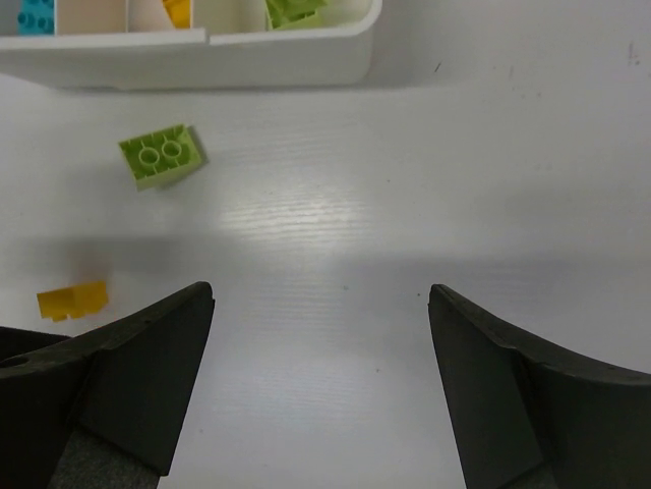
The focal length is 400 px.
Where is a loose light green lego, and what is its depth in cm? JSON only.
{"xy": [161, 155], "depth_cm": 28.8}
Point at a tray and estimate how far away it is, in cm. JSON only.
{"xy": [254, 63], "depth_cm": 22.8}
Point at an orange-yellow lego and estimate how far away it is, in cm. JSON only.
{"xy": [71, 300], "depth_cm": 28.6}
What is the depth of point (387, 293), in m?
0.277
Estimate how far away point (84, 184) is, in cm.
31.2
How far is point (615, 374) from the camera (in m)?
0.066
